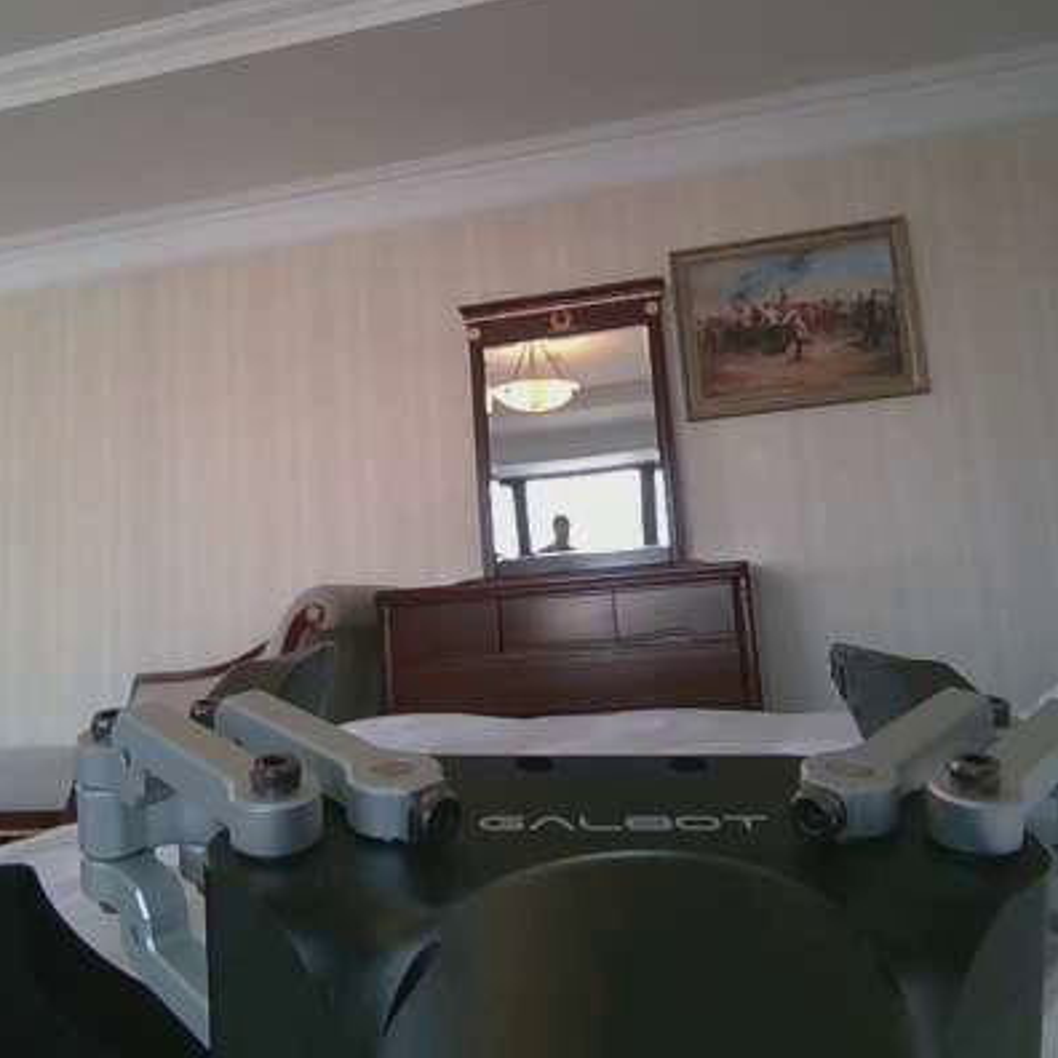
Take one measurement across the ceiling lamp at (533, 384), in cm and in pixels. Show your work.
True size ≈ 22.1 cm
Edge pixels: (511, 407), (556, 362)
Apparent size = √((556 − 511)² + (407 − 362)²) = 64 px
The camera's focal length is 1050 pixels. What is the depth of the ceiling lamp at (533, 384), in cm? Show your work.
Depth = focal length × true size ÷ apparent size = 1050 × 22.1 ÷ 64 = 362.6 cm
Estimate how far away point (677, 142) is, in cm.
365.0
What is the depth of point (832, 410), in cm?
338.3
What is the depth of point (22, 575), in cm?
403.0
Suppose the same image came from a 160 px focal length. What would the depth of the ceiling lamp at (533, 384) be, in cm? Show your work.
Depth = focal length × true size ÷ apparent size = 160 × 22.1 ÷ 64 = 55.2 cm
